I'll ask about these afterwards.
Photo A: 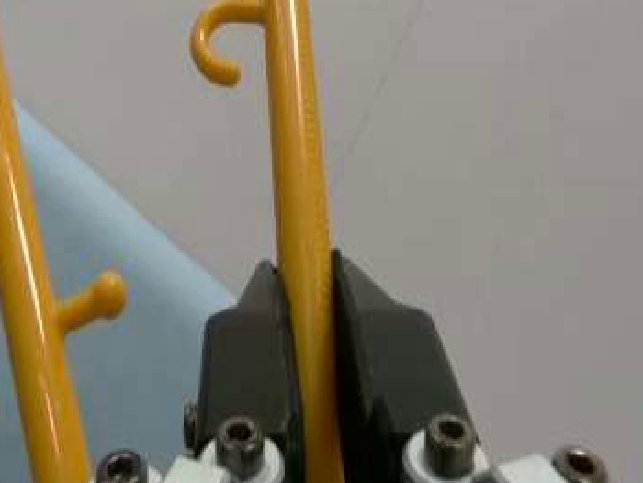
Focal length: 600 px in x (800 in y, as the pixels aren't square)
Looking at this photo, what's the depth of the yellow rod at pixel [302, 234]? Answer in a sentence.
The depth of the yellow rod at pixel [302, 234] is 12.8 centimetres.
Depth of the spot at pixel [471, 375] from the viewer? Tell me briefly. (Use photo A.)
The depth of the spot at pixel [471, 375] is 63.8 centimetres.
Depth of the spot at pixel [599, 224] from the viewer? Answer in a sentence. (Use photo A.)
The z-distance from the camera to the spot at pixel [599, 224] is 63.1 centimetres.
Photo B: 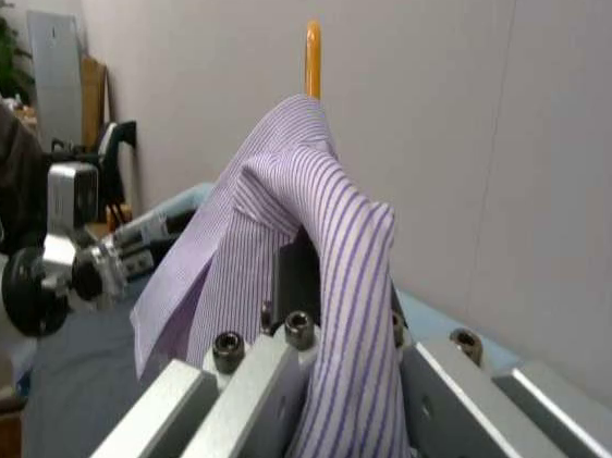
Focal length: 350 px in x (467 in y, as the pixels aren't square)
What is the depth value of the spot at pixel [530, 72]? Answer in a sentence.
The spot at pixel [530, 72] appears at a camera distance of 58.2 centimetres.
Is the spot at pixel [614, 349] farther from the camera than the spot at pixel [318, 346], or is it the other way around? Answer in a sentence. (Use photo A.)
As for the spot at pixel [614, 349] and the spot at pixel [318, 346], the farther away is the spot at pixel [614, 349].
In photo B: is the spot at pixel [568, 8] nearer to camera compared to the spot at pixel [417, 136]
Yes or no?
Yes.
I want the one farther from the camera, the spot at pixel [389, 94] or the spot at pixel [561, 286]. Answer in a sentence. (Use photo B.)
As for the spot at pixel [389, 94] and the spot at pixel [561, 286], the farther away is the spot at pixel [389, 94].
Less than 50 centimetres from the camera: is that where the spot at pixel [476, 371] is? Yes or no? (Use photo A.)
No.
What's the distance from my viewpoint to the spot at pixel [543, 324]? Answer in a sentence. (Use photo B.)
Seen from the camera, the spot at pixel [543, 324] lies at a depth of 60.0 centimetres.
